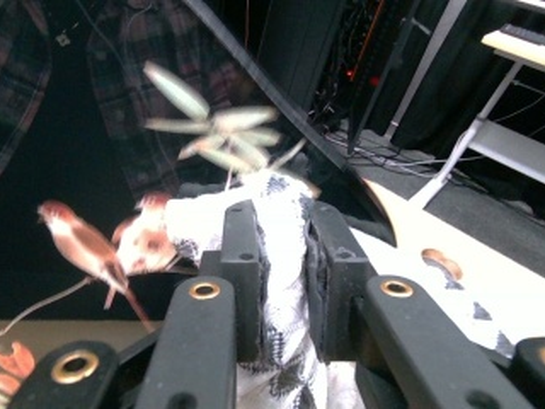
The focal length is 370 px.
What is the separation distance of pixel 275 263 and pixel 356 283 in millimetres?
22

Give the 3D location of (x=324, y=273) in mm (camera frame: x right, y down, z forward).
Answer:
(11, 15, 81)

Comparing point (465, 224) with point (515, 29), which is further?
point (465, 224)

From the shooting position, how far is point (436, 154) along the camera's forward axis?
82.31 inches

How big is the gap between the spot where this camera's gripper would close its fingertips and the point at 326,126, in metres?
1.925

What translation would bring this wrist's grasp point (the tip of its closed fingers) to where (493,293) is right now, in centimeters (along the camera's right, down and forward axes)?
(23.4, 8.9, 29.8)

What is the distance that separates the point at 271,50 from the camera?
1.540 m

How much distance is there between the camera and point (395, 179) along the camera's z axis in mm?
1913

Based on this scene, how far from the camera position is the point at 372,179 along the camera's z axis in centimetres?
185.3

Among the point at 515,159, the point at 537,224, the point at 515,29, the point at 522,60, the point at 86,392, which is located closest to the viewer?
the point at 86,392

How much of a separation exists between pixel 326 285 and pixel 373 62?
6.617 ft

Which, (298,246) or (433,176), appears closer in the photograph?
(298,246)

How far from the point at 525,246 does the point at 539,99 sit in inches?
25.73

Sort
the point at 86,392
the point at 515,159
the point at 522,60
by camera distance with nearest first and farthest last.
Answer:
the point at 86,392 < the point at 522,60 < the point at 515,159

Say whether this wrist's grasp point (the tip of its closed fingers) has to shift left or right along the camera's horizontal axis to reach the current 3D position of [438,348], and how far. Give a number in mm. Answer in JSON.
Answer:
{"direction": "right", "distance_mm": 23}

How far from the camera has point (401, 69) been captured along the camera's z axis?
1.995 meters

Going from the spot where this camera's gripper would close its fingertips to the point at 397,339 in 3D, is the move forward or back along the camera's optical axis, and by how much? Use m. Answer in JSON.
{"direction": "back", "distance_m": 0.055}

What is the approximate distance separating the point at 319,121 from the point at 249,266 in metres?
1.906

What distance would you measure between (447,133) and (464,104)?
16.5cm

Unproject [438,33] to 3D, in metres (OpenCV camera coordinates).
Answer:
(0.802, -0.830, 1.843)

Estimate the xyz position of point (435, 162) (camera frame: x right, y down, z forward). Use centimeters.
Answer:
(87.5, -22.5, 205.9)

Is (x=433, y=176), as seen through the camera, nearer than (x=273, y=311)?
No

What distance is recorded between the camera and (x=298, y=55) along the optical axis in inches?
59.83

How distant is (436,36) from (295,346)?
2.119 meters

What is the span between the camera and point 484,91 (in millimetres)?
1831

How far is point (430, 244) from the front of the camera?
1.476ft

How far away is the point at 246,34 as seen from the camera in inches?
59.19
